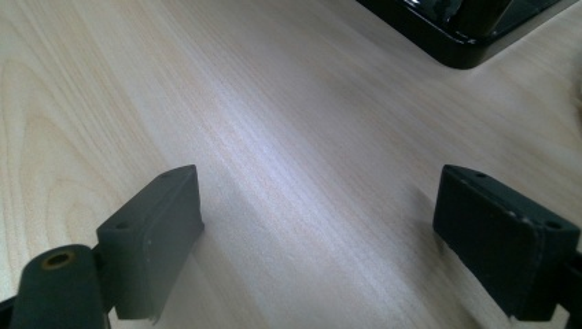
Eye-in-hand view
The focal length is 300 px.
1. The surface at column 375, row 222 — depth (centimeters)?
Looking through the camera, the surface at column 375, row 222 is about 10.2 centimeters away.
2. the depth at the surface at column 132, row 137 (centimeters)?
The surface at column 132, row 137 lies at roughly 12.0 centimeters from the camera.
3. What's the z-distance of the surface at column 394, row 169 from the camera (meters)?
The depth of the surface at column 394, row 169 is 0.112 meters.
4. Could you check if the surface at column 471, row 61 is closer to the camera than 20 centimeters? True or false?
true
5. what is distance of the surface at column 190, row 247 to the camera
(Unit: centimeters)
From the lens, the surface at column 190, row 247 is about 8.1 centimeters away.
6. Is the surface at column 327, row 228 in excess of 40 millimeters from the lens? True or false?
true
